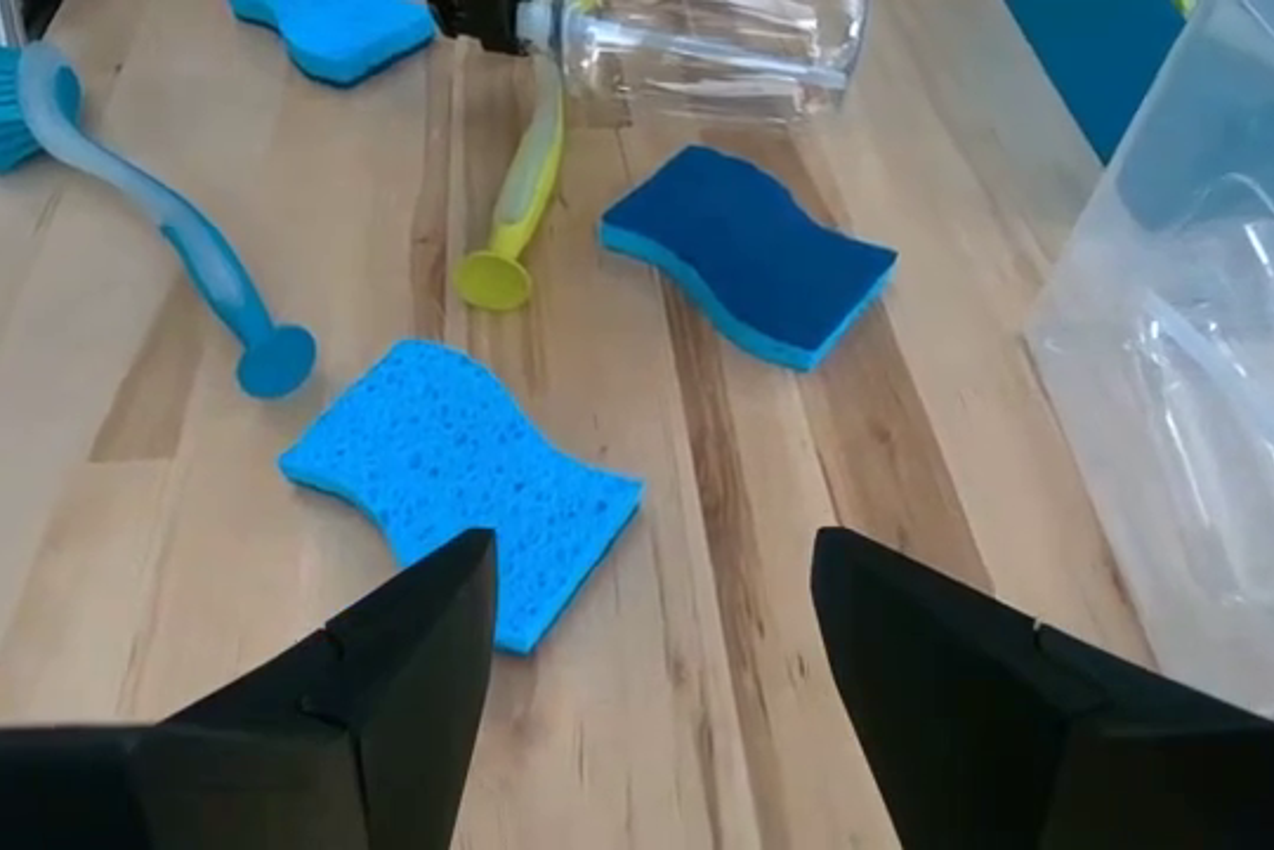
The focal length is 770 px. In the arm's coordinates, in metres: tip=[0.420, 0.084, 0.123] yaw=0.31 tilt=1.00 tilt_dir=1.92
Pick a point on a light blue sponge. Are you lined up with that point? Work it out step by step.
Light blue sponge: at (463, 482)
Where the gripper would land, going straight down: (661, 763)
Gap right in the image: about -0.060 m
Gap up in the image: about 0.080 m
Image right, in the arm's axes = (cos(yaw), sin(yaw)) = (cos(0.31), sin(0.31)) = (0.952, 0.305)
Image up, in the arm's axes = (-sin(yaw), cos(yaw)) = (-0.305, 0.952)
Move = gap right * image right + gap up * image up = -0.060 * (0.952, 0.305) + 0.080 * (-0.305, 0.952) = (-0.082, 0.058) m
Target = tip + move = (0.420, 0.084) + (-0.082, 0.058) = (0.338, 0.142) m
Distance to move = sqrt((-0.082)^2 + 0.058^2) = 0.100 m
Lined up (within 0.02 m)? 0.100 >= 0.02, so no
